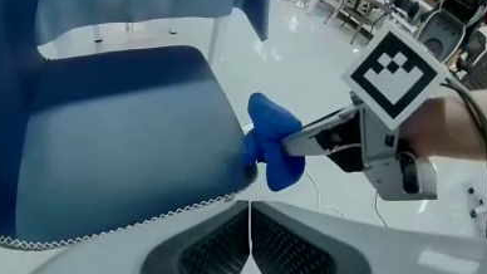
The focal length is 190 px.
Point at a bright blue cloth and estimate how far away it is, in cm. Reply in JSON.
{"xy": [272, 142], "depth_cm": 24.9}
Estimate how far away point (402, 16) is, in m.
2.258
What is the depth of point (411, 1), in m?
2.087
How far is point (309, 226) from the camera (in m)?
0.075
